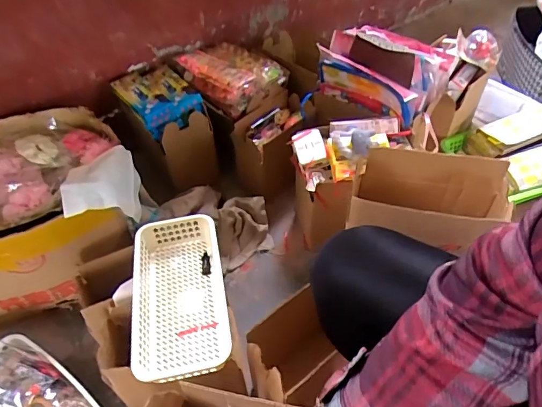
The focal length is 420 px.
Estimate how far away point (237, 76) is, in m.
1.036
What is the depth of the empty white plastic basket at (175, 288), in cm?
64.7
